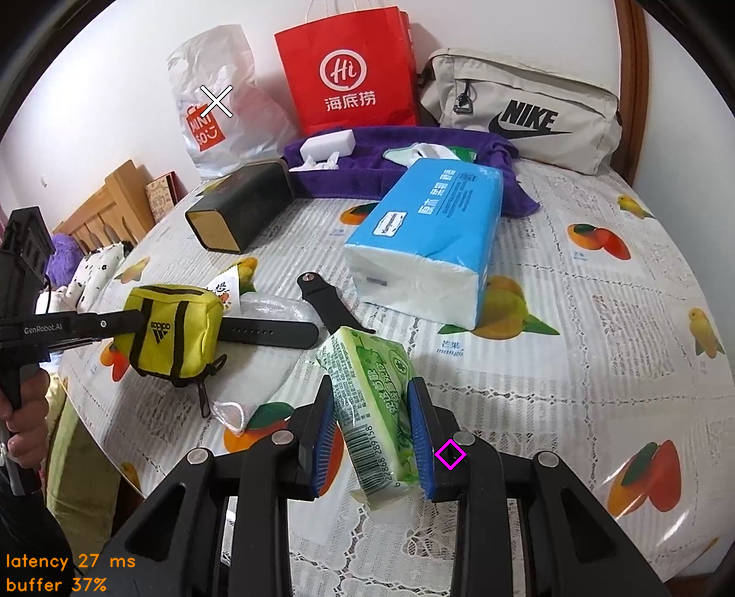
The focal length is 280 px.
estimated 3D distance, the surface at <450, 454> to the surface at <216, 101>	0.59 meters
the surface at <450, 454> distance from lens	0.07 meters
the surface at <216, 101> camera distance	0.34 meters
